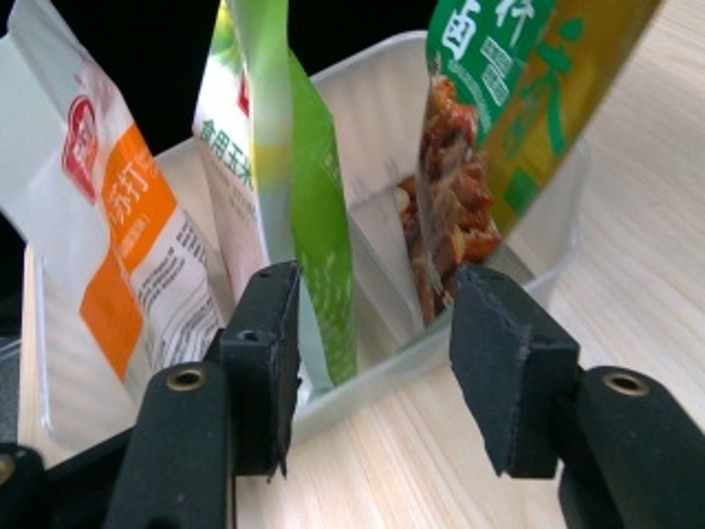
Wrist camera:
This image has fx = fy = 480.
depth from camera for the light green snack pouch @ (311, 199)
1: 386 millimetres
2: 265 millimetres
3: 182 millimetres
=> 3
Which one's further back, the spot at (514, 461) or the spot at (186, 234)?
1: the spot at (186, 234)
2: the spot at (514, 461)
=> 1
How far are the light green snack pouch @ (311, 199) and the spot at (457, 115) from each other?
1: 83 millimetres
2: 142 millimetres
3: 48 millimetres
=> 1
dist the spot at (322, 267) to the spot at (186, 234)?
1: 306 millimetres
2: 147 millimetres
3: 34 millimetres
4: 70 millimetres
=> 4
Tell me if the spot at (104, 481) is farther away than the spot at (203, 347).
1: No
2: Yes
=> 1
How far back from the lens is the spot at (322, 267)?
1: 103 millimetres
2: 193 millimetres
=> 2
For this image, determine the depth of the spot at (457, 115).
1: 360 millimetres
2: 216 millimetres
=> 2
